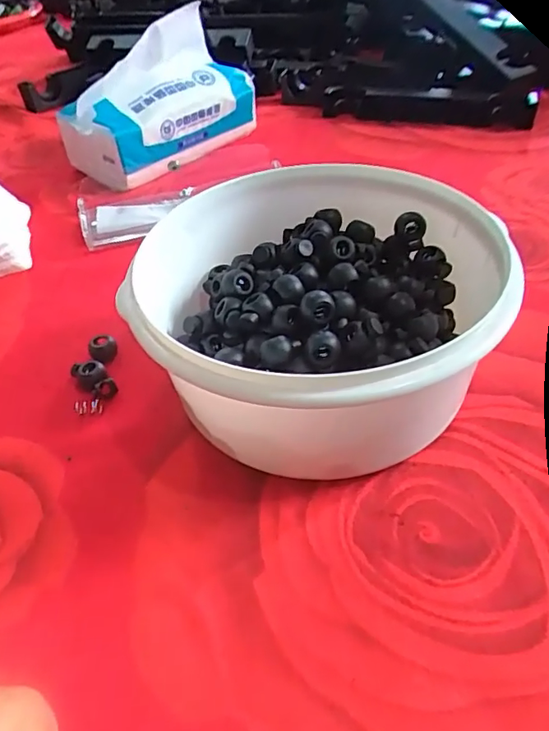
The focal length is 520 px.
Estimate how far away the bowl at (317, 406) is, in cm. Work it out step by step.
Edges: (114, 298), (524, 298)
Real size: about 19.3 cm
Size in pixels = 524 - 114 = 410 px
Depth = focal length * real size / size in pixels = 520 * 19.3 / 410 = 24.5 cm
